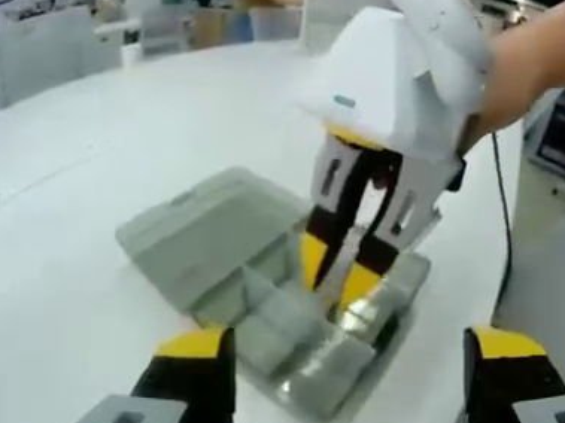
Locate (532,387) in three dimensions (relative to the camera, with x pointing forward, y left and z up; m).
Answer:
(0.054, -0.062, -0.049)

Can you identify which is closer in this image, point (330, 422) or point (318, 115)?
point (318, 115)

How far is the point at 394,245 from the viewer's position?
0.18m

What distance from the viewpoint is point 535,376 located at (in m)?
0.06

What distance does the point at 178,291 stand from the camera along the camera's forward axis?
234 millimetres

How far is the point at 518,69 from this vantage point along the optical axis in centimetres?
12.9

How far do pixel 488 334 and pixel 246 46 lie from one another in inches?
55.77

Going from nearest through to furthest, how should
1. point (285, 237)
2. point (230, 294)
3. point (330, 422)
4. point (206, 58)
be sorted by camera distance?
point (330, 422) < point (230, 294) < point (285, 237) < point (206, 58)

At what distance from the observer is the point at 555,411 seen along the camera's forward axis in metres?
0.04

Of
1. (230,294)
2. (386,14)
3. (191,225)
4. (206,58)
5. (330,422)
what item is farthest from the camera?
(206,58)

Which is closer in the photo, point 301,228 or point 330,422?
point 330,422

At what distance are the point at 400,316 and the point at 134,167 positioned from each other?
399mm

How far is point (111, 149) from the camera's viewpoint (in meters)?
0.47

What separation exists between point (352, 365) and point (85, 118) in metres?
0.69

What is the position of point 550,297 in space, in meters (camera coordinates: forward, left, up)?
(0.210, -0.245, -0.087)

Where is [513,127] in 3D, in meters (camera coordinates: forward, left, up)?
(0.731, -0.674, 0.250)

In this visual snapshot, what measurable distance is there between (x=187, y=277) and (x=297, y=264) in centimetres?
9.9

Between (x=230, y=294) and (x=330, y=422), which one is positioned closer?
(x=330, y=422)

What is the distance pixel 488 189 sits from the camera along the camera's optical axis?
17.01 inches

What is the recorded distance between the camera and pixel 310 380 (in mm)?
212

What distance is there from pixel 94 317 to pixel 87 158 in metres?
0.31

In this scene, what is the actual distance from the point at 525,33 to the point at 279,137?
1.388ft

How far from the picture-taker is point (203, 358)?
92 mm
